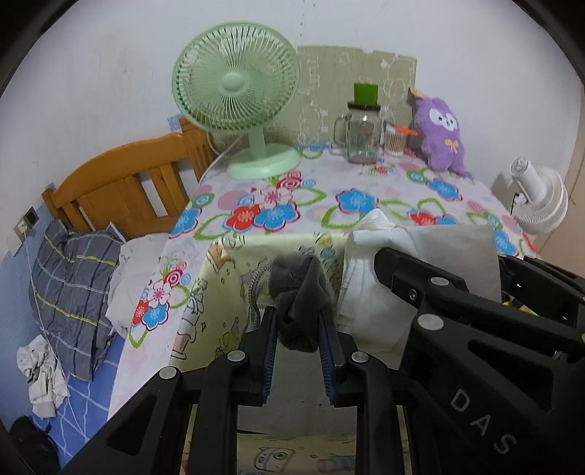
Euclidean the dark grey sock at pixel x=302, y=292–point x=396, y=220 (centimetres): 28.0
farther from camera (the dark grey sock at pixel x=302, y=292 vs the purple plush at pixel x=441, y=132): purple plush
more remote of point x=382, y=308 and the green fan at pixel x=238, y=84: green fan at pixel x=238, y=84
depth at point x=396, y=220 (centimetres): 32.7
